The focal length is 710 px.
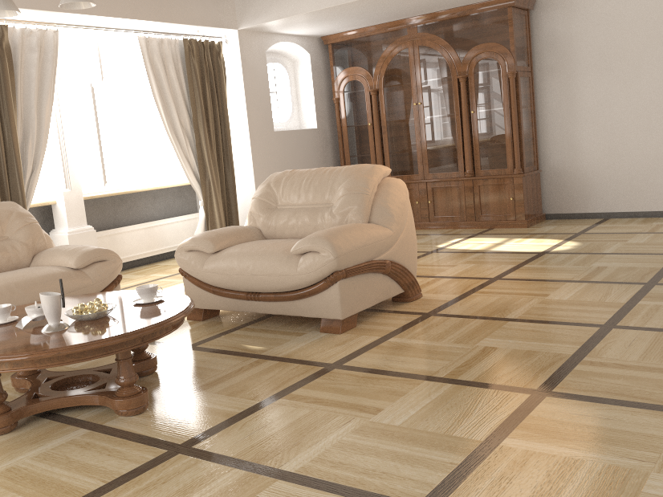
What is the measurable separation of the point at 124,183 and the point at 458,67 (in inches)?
145

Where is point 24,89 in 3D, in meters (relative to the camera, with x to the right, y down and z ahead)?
(-2.43, -1.26, 5.52)

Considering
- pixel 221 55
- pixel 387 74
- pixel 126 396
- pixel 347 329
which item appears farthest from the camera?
pixel 387 74

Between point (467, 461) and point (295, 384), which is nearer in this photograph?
point (467, 461)

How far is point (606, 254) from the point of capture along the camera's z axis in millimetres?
5535

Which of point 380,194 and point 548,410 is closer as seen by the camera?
point 548,410

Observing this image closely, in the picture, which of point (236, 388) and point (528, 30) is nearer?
point (236, 388)

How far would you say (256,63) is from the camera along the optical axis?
7.47 metres

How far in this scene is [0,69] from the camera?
5246mm

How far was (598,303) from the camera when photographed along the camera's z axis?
4120mm

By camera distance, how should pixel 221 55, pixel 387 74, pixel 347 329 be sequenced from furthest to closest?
1. pixel 387 74
2. pixel 221 55
3. pixel 347 329

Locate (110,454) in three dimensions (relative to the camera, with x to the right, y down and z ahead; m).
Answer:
(-0.82, 0.76, 2.63)

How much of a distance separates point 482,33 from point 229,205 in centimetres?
312

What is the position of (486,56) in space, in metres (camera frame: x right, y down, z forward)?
(1.58, -1.95, 7.28)

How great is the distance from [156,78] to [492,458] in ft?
17.5

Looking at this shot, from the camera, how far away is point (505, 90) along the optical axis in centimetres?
723

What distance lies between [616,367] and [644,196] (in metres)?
4.69

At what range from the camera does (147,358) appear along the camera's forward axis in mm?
3547

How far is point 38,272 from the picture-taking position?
421 centimetres

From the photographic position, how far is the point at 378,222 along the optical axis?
443cm

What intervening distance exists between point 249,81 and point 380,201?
344 cm

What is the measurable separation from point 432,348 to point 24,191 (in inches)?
138

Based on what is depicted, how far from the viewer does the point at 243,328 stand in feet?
14.1
